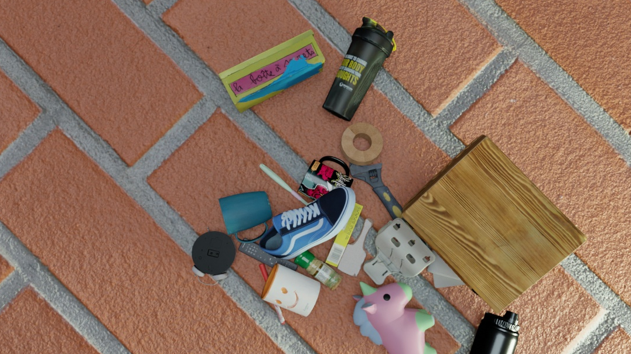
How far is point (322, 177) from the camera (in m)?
1.150
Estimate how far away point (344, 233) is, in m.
1.183
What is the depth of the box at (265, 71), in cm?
117.5
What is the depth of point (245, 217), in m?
1.133
